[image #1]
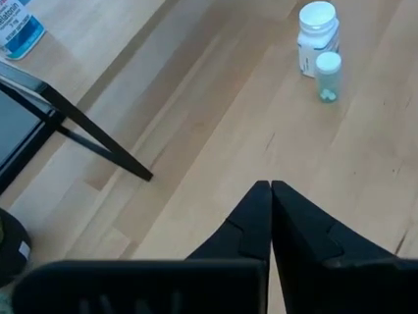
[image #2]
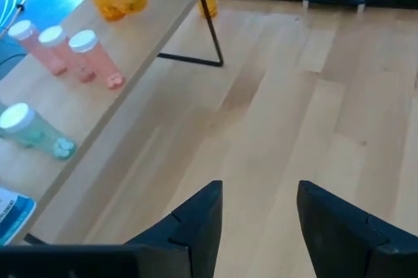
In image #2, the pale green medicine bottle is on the left.
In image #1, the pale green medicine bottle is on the right.
